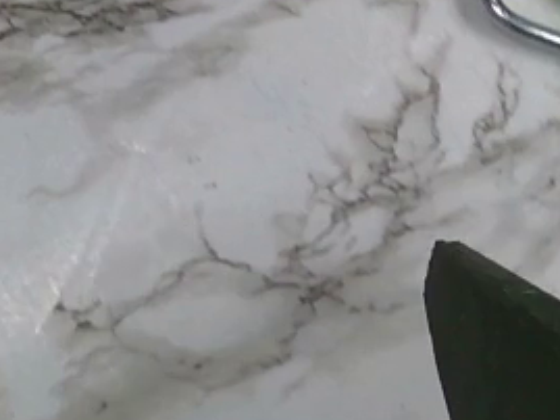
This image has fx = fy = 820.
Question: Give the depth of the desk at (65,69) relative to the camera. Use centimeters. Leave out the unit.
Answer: 27.1

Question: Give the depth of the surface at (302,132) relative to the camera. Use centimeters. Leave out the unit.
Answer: 27.6

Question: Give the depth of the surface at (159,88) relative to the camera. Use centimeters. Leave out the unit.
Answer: 27.3

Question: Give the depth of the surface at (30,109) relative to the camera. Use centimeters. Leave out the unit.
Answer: 26.9

